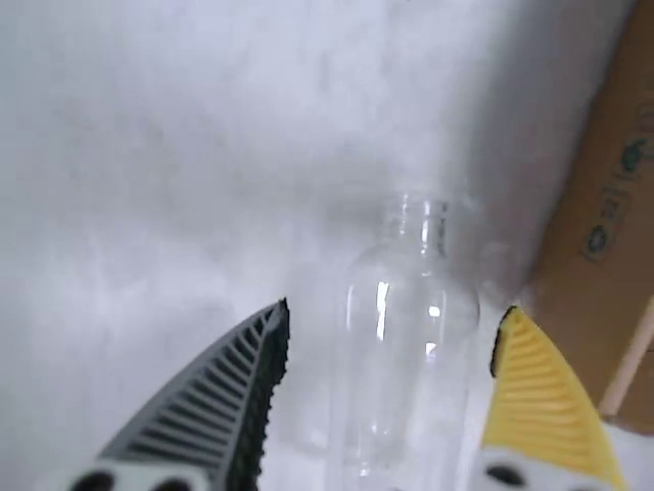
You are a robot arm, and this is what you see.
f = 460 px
* **camera-to-topless bottle at pixel (404, 353) distance:** 162 mm
* **camera-to-surface at (91, 97) distance:** 142 mm
* **camera-to-surface at (101, 393) distance:** 168 mm
* **camera-to-surface at (618, 92) distance:** 127 mm
